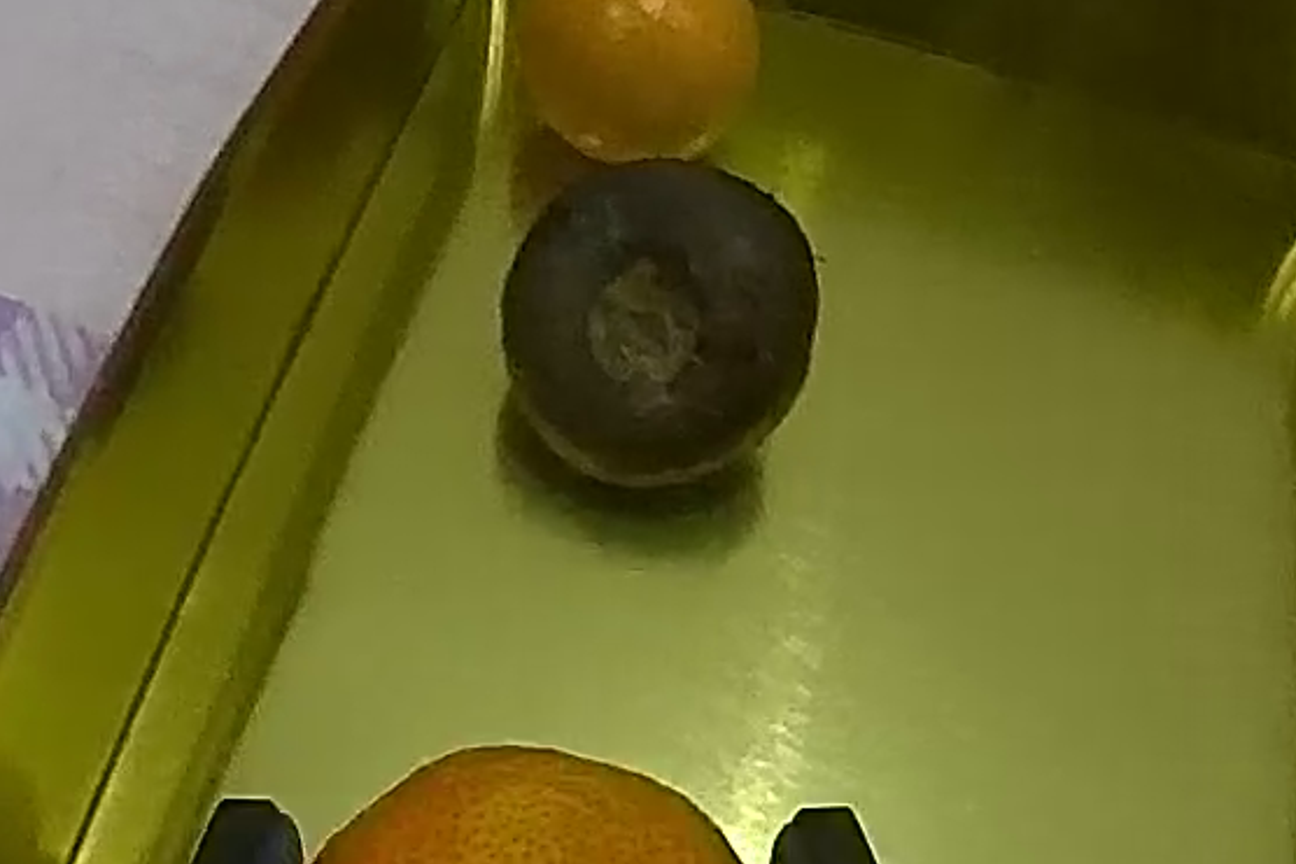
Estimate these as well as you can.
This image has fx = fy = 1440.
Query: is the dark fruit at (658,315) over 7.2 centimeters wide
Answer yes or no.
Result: No
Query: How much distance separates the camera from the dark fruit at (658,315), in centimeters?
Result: 17.6
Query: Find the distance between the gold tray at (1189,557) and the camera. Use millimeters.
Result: 190
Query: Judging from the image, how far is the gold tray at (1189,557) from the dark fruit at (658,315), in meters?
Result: 0.086
